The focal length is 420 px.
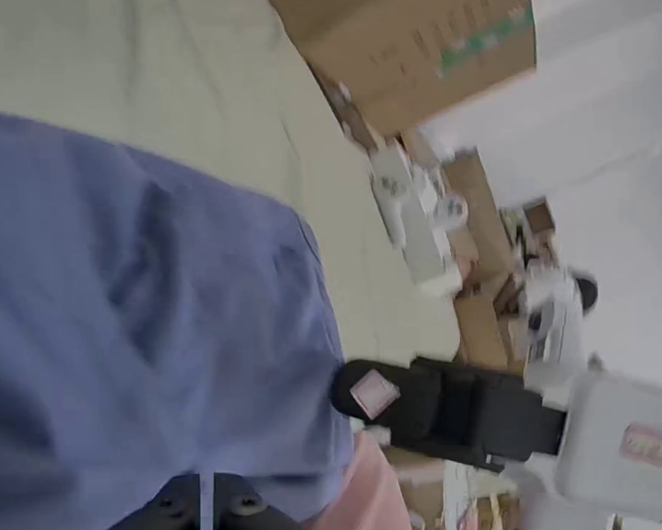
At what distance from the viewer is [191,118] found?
293 millimetres

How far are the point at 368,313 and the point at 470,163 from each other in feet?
4.137

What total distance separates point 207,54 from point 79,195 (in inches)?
10.10

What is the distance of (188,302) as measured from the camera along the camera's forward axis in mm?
205

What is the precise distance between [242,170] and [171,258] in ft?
0.490

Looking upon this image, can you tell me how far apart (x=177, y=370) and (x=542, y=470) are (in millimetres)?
202

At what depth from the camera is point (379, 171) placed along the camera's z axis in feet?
2.760

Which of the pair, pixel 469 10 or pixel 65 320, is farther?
pixel 469 10

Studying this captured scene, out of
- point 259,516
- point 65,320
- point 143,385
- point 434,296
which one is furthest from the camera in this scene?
point 434,296

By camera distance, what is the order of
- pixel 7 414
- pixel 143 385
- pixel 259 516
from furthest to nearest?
pixel 143 385 > pixel 7 414 > pixel 259 516

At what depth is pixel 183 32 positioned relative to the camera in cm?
33.9

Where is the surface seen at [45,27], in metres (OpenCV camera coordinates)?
(-0.156, -0.149, 0.187)

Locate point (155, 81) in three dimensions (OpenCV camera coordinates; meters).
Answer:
(-0.117, -0.135, 0.268)

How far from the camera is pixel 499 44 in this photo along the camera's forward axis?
2.721 ft

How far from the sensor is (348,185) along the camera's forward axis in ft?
2.009

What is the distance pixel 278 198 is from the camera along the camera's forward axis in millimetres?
374

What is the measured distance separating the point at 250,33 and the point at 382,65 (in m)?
0.378

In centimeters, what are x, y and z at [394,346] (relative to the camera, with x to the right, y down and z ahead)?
(8.5, 10.3, 54.5)

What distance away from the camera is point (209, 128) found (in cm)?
31.0

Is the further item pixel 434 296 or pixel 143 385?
pixel 434 296

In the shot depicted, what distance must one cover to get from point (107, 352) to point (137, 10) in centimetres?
28.6

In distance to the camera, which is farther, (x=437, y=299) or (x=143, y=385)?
(x=437, y=299)

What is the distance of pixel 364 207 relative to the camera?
25.43 inches
